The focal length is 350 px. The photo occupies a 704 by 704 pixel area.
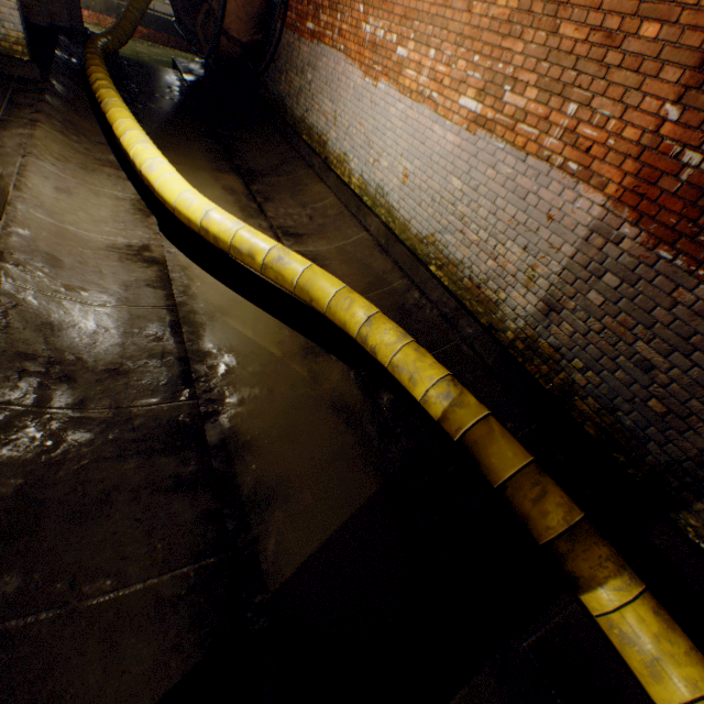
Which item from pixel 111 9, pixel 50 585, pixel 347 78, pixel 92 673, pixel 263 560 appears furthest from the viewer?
pixel 111 9

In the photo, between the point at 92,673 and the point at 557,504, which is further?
the point at 557,504

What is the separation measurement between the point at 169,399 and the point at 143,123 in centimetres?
753

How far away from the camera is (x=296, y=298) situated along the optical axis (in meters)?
4.65

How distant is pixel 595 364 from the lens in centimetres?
317

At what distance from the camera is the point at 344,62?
5.97 meters

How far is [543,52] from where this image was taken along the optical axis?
10.4 feet

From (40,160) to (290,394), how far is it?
439 cm

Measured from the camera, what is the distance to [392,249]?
530 cm

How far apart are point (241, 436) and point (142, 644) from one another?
143 cm

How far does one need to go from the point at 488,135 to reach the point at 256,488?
420 cm

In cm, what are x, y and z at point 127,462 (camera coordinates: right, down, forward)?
(-155, 76, 243)

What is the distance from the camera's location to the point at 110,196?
15.6 feet

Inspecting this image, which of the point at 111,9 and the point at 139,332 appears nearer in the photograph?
the point at 139,332

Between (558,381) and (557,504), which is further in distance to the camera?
(558,381)

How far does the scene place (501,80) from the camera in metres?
3.59

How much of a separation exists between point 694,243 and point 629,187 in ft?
2.12

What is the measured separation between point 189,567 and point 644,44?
471 centimetres

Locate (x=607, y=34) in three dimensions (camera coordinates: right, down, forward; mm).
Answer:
(1975, -2451, 2719)

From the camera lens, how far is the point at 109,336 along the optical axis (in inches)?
123

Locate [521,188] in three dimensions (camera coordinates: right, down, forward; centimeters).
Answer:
(172, -165, 356)

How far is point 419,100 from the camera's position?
4609 mm

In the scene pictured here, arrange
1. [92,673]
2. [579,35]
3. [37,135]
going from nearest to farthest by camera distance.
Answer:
[92,673] → [579,35] → [37,135]
